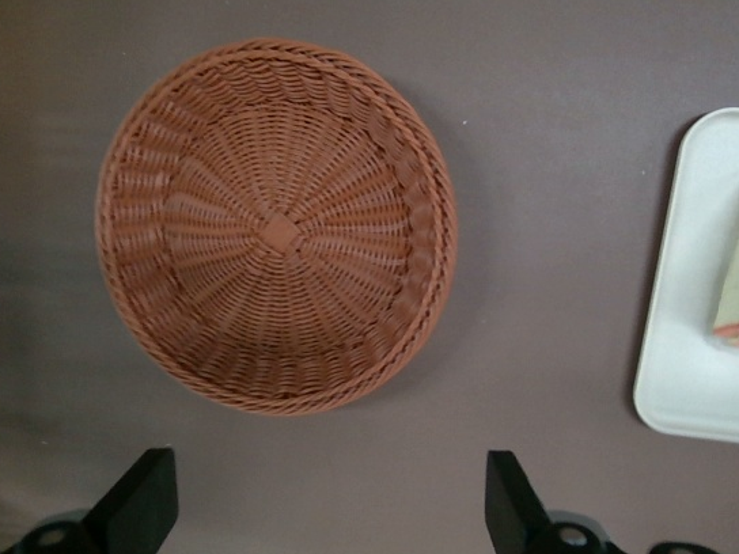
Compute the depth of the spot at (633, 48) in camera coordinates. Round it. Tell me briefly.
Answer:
41 cm.
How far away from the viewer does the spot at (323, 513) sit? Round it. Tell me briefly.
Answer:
Somewhere near 51 cm.
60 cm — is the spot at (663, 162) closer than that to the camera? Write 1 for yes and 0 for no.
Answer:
1
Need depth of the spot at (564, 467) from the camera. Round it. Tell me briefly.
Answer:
47 cm, roughly.
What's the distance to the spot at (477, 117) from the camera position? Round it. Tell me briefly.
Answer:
Estimated at 43 cm.
